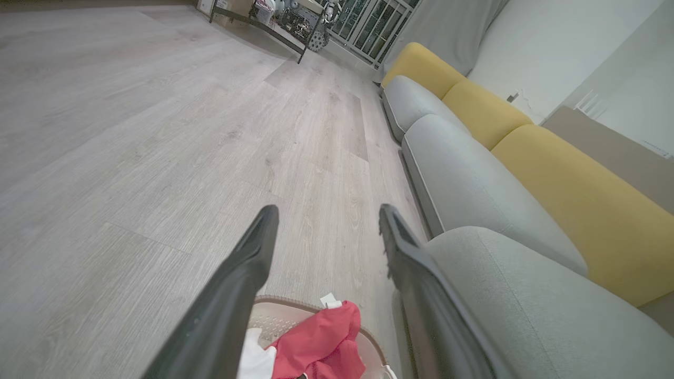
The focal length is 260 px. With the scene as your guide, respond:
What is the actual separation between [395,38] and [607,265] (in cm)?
328.7

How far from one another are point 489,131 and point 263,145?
1.747 metres

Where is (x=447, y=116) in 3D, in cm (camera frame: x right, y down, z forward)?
(84.2, -47.4, 190.2)

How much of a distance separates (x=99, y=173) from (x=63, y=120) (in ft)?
0.714

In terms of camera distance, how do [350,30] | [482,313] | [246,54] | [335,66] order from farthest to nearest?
[350,30] > [335,66] > [246,54] > [482,313]

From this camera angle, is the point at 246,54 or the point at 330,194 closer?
the point at 330,194

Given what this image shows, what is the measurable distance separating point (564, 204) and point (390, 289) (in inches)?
42.49

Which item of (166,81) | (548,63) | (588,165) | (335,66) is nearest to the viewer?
(166,81)

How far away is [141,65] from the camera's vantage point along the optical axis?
3.310ft

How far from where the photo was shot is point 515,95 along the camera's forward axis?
2.347m

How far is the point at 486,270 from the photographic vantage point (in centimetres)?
55.3

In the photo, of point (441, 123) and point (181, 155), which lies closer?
point (181, 155)

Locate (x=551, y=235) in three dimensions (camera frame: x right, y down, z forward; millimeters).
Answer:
(840, 213, 962)

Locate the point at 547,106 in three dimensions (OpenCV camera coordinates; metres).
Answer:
(1.688, -0.584, 1.975)

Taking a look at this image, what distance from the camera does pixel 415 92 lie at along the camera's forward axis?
2117 mm

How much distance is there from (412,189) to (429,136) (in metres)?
0.339

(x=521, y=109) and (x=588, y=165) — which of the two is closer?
(x=588, y=165)

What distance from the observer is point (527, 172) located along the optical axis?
5.008 ft

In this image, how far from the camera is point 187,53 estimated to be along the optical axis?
128.5cm

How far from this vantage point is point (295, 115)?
1.409 metres

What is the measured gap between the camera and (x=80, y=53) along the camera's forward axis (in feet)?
2.858

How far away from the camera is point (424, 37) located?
3.251 m

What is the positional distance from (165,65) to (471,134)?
213.1 cm
